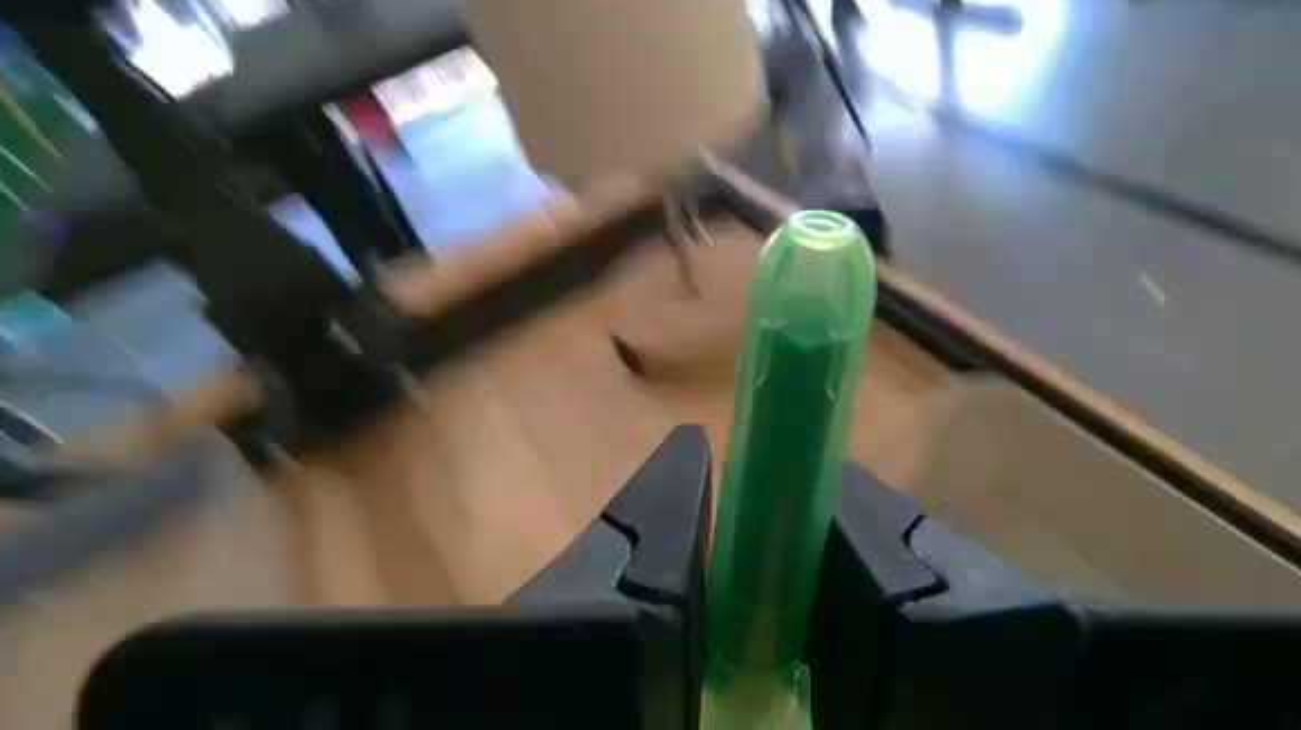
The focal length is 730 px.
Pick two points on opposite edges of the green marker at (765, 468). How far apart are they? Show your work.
True size ≈ 1.1 cm
Edge pixels: (726, 463), (837, 480)
Size in the image = sqrt((837 - 726)^2 + (480 - 463)^2) = 112 px
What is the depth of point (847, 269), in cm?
6.4
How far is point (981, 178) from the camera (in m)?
2.131
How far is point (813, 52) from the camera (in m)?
2.286
